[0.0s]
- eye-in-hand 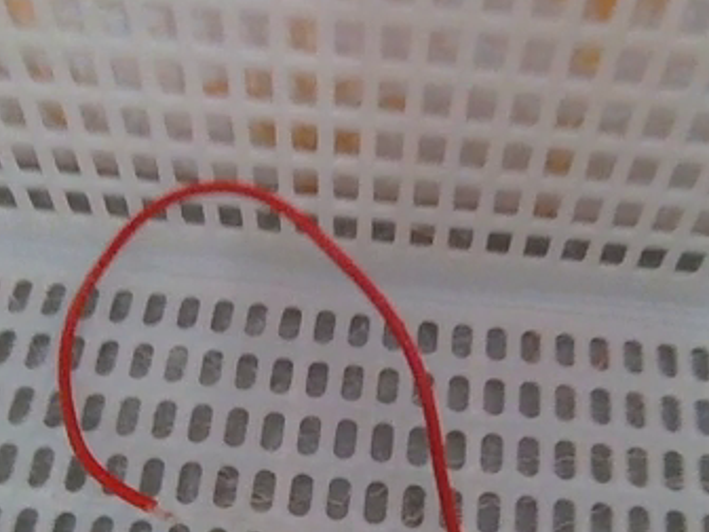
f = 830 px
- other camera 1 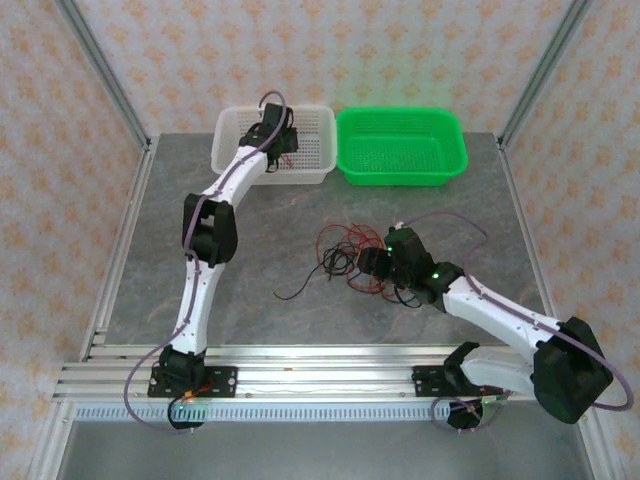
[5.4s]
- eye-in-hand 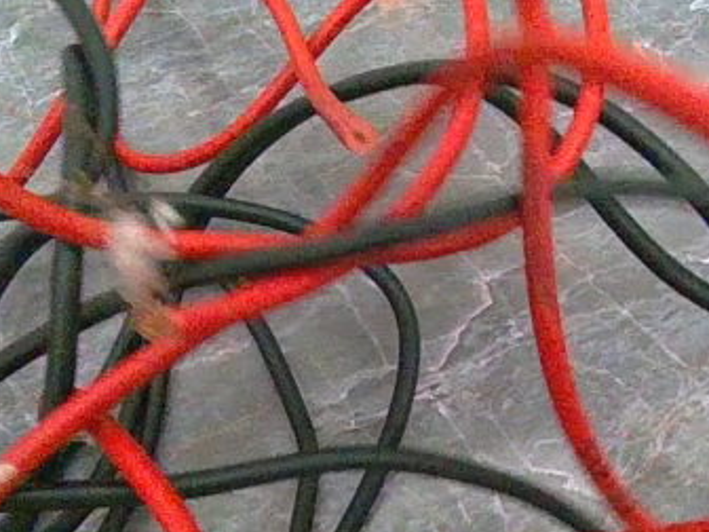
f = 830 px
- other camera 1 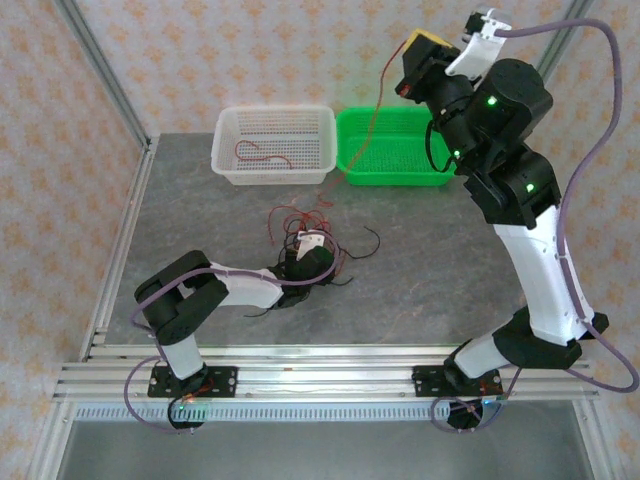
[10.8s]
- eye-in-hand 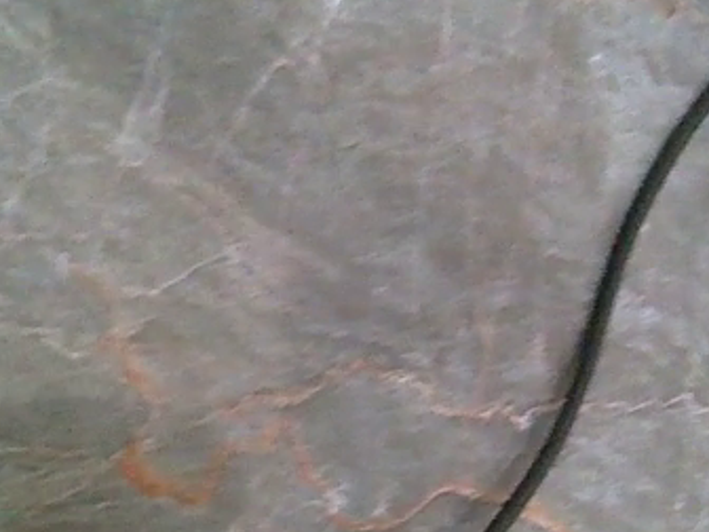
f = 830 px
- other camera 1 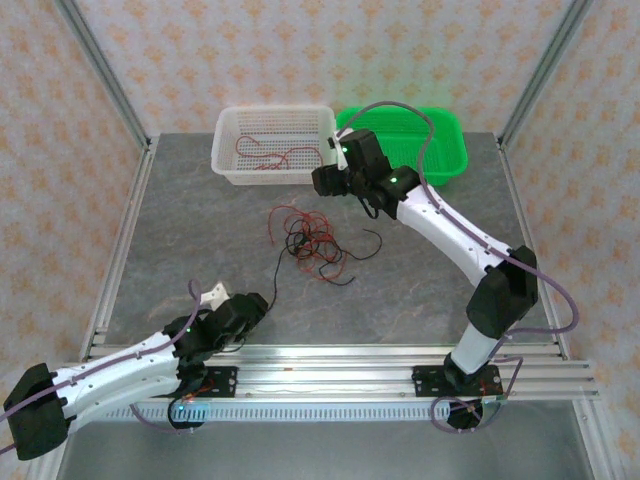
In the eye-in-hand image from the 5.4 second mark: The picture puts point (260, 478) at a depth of 116 mm.
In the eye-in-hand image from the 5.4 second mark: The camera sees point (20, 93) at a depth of 169 mm.
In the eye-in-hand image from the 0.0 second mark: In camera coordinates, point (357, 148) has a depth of 213 mm.
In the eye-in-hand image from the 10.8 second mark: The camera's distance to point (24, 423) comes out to 97 mm.
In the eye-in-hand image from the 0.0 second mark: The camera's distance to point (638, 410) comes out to 217 mm.
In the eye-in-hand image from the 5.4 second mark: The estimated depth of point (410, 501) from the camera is 125 mm.
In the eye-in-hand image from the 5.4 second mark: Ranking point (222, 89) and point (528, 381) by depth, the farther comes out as point (222, 89).
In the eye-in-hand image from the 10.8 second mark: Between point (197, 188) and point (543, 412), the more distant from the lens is point (543, 412).
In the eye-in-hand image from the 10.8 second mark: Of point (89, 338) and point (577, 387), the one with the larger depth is point (577, 387).
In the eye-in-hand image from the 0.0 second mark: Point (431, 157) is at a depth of 212 mm.
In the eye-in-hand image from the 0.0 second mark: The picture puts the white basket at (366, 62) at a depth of 193 mm.
